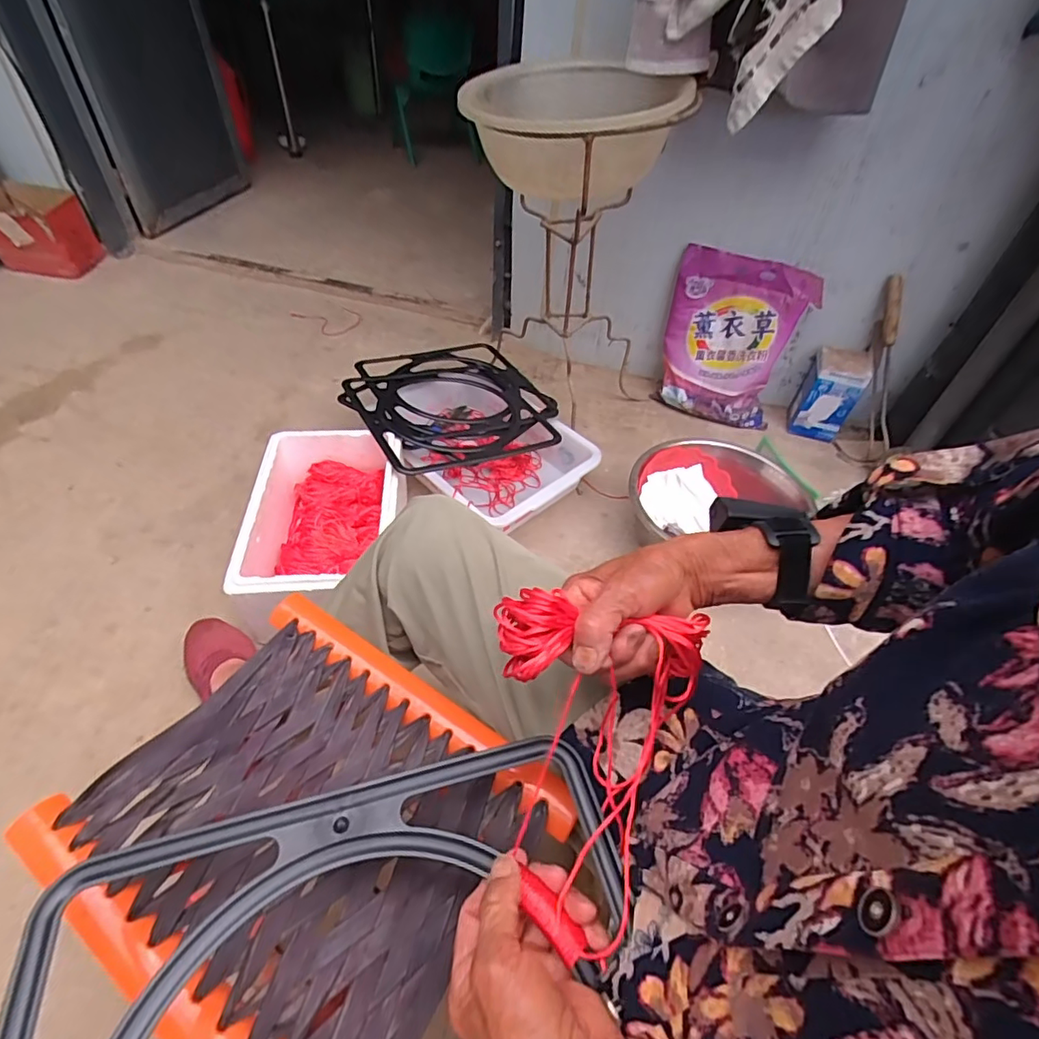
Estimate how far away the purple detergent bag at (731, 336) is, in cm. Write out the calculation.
Edges: (759, 258), (718, 422)
Actual size ≈ 36.1 cm
Size in the image = sqrt((759 - 718)^2 + (422 - 258)^2) = 169 px
Focal length ≈ 540 px
Depth = focal length * actual size / size in the image = 540 * 36.1 / 169 = 115.3 cm
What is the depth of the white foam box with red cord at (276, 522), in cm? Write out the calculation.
Edges: (243, 515), (396, 514)
Actual size ≈ 25.1 cm
Size in the image = sqrt((396 - 243)^2 + (515 - 514)^2) = 153 px
Depth = focal length * actual size / size in the image = 540 * 25.1 / 153 = 88.6 cm
